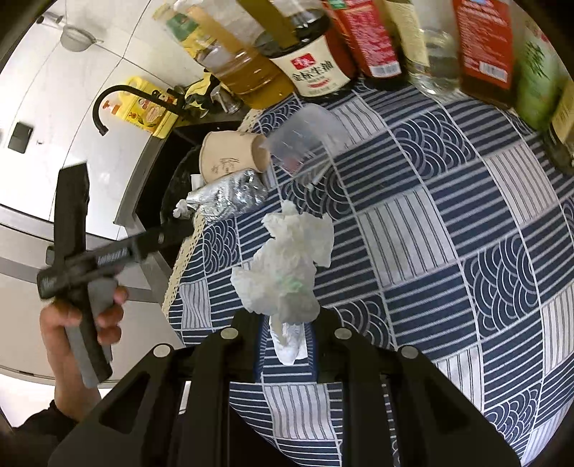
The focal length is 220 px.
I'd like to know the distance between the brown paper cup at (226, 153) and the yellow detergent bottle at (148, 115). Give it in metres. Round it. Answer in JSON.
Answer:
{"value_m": 0.51}
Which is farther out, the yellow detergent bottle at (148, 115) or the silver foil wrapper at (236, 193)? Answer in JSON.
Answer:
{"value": "yellow detergent bottle"}
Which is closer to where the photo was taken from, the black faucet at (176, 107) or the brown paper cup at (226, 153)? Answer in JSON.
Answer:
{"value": "brown paper cup"}
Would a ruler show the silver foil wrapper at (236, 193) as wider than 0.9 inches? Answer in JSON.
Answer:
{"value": true}
